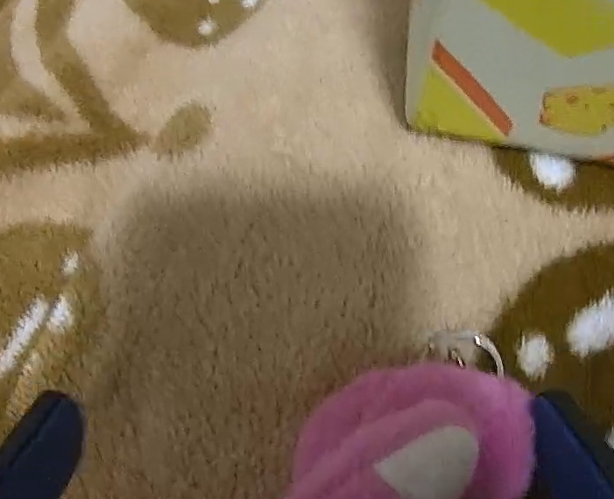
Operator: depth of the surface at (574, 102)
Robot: approx. 136 millimetres
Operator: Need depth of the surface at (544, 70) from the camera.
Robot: approx. 127 millimetres
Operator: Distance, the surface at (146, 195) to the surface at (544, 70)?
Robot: approx. 125 millimetres
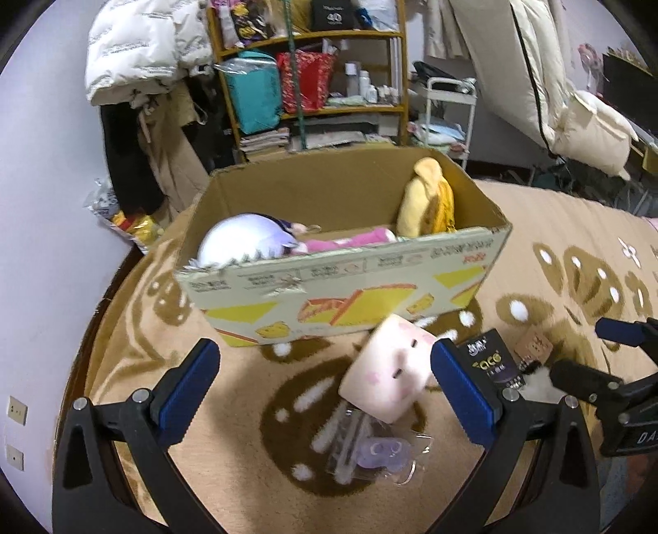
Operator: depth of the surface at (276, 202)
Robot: approx. 270 millimetres
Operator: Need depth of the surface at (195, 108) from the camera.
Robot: approx. 774 millimetres
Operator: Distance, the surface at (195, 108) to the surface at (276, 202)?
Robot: approx. 896 millimetres
